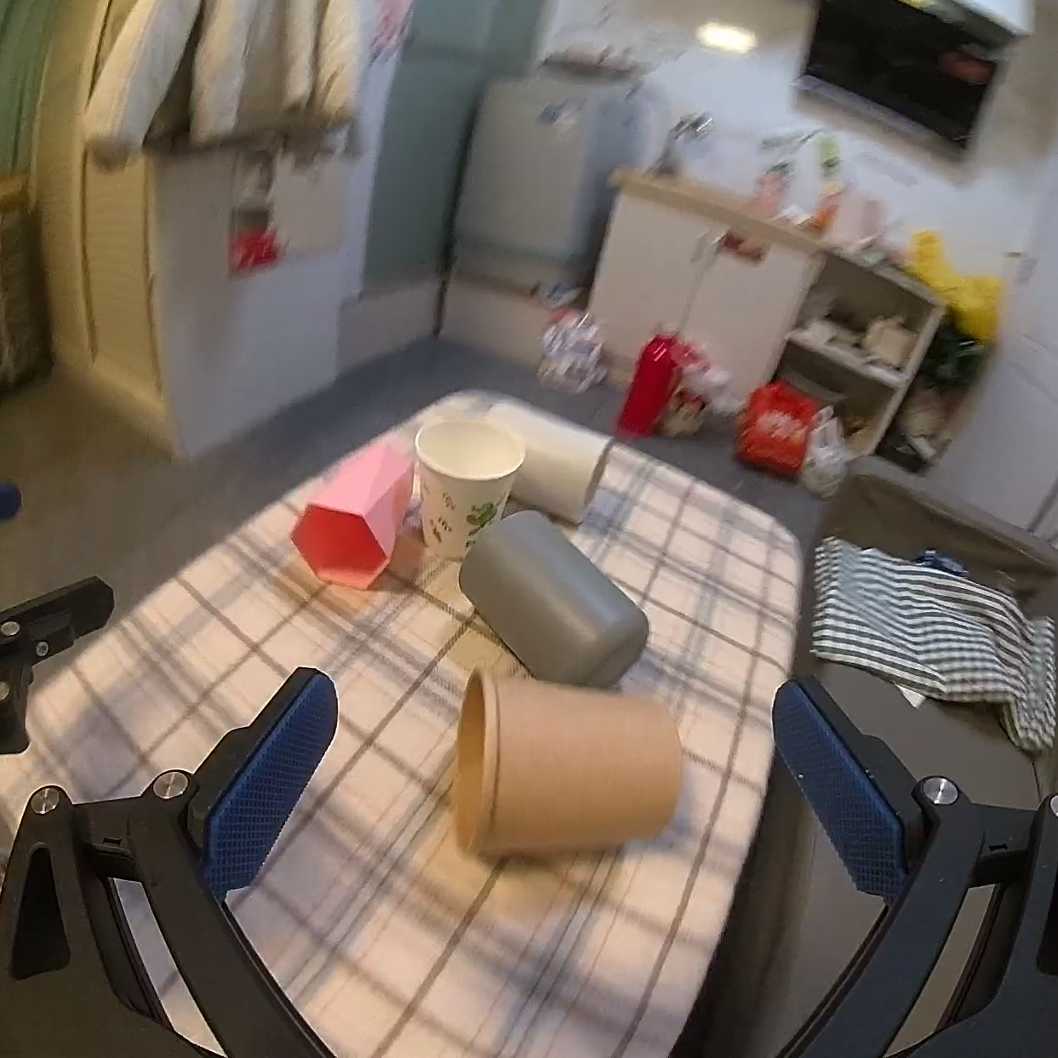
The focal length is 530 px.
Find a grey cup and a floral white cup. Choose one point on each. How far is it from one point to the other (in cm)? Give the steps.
Grey cup: pixel (553, 599), depth ≈ 27.6 cm
Floral white cup: pixel (468, 488), depth ≈ 31.8 cm
Difference in the image plane ≈ 8.1 cm
Depth difference = 31.8 − 27.6 = 4.2 cm
Straight-line distance = √(difference in the image plane² + depth difference²) = √(8.1² + 4.2²) = 9.1 cm
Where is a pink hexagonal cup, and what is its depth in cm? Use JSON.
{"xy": [353, 518], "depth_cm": 29.3}
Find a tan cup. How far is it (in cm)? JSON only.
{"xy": [565, 769], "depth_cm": 18.6}
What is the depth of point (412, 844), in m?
0.211
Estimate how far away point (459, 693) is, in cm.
28.6
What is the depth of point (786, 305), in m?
1.530
